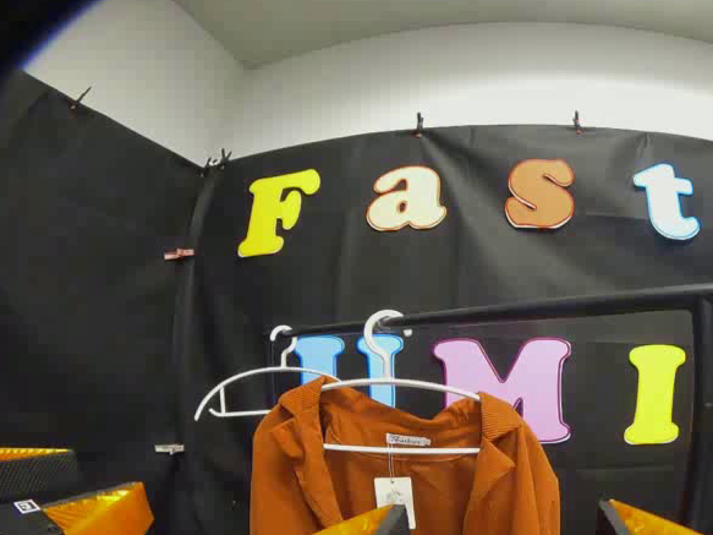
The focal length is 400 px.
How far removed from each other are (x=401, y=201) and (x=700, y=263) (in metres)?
0.913

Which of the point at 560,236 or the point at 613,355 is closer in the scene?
the point at 613,355

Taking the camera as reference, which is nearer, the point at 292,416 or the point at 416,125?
the point at 292,416

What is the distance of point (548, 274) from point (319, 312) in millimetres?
655

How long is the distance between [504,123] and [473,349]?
2.864 ft

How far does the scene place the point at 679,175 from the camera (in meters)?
0.900

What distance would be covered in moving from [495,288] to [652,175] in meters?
0.659

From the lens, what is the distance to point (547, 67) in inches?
51.29

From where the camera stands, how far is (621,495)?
679 mm

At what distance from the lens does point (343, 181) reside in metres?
1.263

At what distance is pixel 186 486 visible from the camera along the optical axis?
1020 mm

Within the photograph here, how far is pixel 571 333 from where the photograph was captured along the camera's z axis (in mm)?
867

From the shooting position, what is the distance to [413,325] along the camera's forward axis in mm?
431

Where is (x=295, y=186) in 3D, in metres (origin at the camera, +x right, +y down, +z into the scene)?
(-0.222, -0.309, 1.306)

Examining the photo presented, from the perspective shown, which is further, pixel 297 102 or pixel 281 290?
pixel 297 102

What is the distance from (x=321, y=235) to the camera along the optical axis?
3.997 ft

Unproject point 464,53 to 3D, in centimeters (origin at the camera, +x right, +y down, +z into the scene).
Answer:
(35.2, -109.9, 146.7)

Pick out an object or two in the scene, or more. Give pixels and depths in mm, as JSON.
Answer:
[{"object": "rail", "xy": [559, 309], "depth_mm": 278}]
